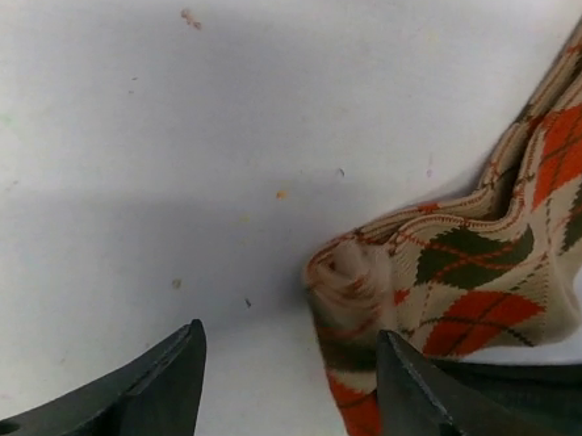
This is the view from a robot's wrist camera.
1. Give the lateral move that would center the gripper on the tan knit argyle sock. (Unit: cm) No need to be exact.
Estimate: 7 centimetres right.
2. What is the depth gap between the gripper fingertips and the tan knit argyle sock, along the approach direction only in cm? No need to be exact.
Roughly 5 centimetres.
